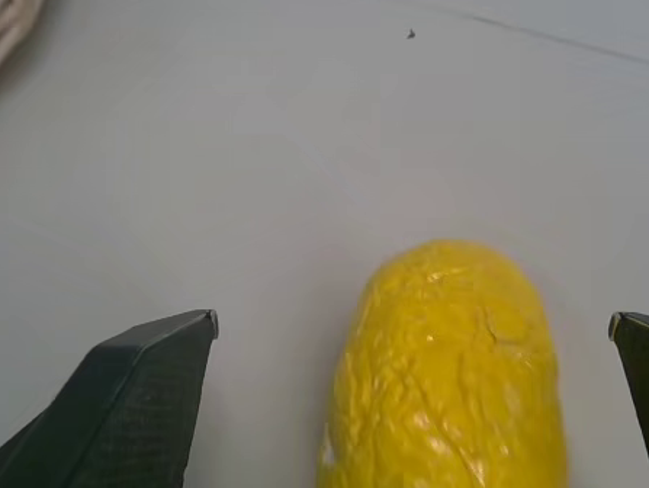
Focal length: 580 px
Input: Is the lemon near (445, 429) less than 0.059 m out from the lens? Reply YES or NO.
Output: NO
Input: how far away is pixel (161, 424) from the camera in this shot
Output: The distance from the camera to pixel (161, 424) is 0.076 m.
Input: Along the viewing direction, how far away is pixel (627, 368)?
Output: By my estimate, pixel (627, 368) is 0.087 m from the camera.
